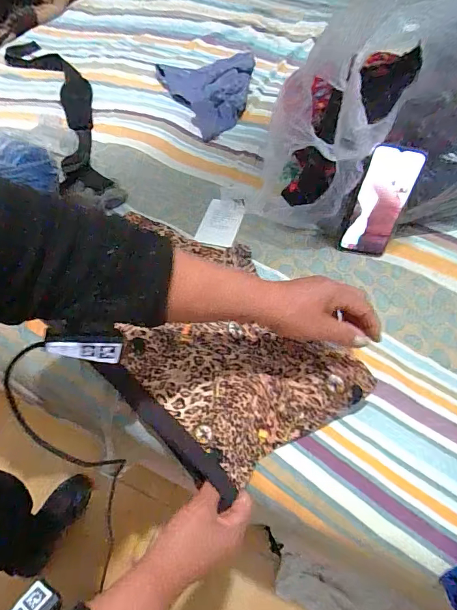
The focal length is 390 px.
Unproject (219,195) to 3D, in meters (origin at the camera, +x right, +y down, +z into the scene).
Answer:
(-0.017, -0.197, 0.701)

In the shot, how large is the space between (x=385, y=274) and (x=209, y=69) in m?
0.666

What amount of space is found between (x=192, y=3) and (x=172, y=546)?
55.00 inches

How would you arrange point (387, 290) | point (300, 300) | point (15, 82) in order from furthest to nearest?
point (15, 82) → point (387, 290) → point (300, 300)

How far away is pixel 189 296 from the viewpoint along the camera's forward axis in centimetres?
34.8

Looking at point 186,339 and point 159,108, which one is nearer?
point 186,339

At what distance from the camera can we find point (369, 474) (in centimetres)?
44.6

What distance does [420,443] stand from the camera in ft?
1.513

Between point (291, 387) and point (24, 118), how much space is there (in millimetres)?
879

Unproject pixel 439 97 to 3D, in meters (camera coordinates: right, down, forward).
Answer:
(0.262, -0.257, 0.482)

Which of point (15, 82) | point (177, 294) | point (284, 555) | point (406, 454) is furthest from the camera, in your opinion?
point (284, 555)

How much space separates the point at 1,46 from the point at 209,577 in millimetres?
1591

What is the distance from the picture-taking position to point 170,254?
0.331 meters

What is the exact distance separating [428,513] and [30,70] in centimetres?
123.8

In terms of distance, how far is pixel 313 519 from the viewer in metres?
0.442

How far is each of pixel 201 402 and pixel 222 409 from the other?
27 mm

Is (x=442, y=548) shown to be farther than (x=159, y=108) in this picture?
No

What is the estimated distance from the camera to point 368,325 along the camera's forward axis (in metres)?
0.421

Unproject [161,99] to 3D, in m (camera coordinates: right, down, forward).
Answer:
(-0.153, -0.470, 0.889)

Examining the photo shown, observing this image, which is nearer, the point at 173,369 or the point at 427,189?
the point at 173,369

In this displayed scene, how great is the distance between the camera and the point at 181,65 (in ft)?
3.208

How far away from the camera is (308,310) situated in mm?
387

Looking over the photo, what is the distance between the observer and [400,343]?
0.531m
